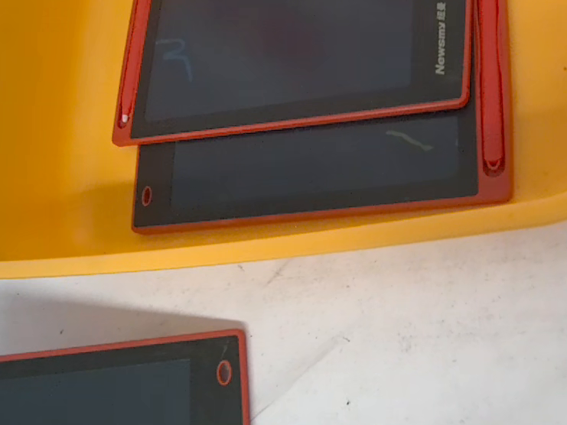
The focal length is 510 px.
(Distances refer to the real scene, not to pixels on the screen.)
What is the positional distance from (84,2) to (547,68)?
307 millimetres

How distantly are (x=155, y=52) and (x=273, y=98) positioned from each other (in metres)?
0.095

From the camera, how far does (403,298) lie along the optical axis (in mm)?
240

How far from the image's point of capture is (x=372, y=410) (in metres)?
0.237

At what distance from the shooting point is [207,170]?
30.8 centimetres

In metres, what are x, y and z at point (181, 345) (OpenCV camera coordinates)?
(-0.052, 0.067, 0.295)

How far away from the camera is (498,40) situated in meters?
0.232

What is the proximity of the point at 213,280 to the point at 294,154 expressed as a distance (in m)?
0.080

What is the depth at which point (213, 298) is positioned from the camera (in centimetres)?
29.9

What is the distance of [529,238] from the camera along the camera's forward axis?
0.214 m

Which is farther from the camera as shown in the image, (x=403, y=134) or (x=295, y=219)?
(x=295, y=219)

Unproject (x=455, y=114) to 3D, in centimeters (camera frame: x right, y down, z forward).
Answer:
(8.3, -4.4, 23.6)

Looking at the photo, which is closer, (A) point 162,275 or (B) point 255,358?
(B) point 255,358

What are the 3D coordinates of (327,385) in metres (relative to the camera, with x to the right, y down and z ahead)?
(0.023, 0.079, 0.251)

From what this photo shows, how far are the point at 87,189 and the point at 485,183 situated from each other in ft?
0.819

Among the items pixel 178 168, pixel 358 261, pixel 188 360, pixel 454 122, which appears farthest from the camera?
pixel 178 168

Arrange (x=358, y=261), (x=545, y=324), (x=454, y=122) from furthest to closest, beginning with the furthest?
(x=358, y=261), (x=454, y=122), (x=545, y=324)

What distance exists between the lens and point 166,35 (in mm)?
344

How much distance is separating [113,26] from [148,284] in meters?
0.168

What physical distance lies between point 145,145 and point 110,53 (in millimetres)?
78

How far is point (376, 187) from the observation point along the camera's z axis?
250 mm

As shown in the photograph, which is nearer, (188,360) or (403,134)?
(403,134)

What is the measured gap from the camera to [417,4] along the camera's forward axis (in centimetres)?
25.6
